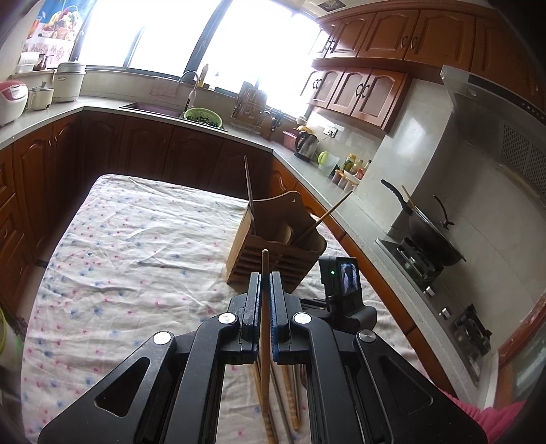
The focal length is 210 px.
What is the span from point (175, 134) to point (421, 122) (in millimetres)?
1445

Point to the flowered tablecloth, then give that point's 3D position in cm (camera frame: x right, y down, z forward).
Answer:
(137, 246), at (-23.6, 4.2, 34.5)

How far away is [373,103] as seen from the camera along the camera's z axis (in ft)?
3.293

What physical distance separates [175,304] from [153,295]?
0.124 ft

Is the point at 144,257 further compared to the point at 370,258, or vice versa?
the point at 370,258

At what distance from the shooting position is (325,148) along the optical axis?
177.5 centimetres

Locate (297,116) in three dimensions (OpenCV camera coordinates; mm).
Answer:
(372, -1151, 2041)

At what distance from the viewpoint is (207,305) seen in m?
0.315

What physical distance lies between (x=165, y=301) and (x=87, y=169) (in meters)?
1.452

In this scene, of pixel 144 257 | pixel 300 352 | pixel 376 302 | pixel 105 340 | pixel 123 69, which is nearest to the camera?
pixel 300 352

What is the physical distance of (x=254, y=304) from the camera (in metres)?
0.089

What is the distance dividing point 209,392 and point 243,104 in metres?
1.833

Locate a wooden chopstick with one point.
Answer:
(264, 307)

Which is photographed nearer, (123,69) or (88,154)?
(88,154)

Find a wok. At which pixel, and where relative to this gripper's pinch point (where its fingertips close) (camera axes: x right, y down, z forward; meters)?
(433, 236), offset (0.626, 0.009, 0.452)

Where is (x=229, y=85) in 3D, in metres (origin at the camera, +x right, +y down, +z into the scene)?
(-0.319, -1.333, 1.691)

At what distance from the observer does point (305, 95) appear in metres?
1.675

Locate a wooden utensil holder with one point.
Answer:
(273, 246)

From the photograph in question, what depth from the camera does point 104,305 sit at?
0.735 feet

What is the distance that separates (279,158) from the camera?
53.20 inches

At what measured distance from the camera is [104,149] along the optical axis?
106.4 centimetres
